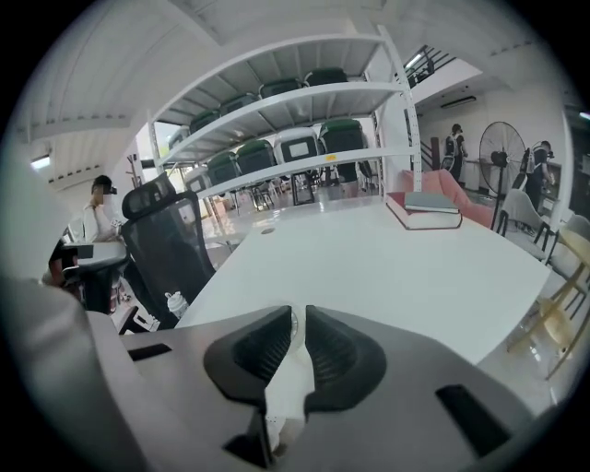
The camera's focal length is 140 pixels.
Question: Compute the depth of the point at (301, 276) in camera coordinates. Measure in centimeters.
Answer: I'd say 29.3 cm.

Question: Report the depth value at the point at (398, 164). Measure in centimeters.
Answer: Around 112.1 cm.

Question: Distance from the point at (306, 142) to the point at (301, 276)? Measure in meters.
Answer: Straight line: 0.974 m.

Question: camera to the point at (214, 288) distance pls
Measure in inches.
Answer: 12.2 in, roughly.

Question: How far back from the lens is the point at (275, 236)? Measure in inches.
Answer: 20.2 in, roughly.

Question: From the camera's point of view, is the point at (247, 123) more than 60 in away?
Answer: No

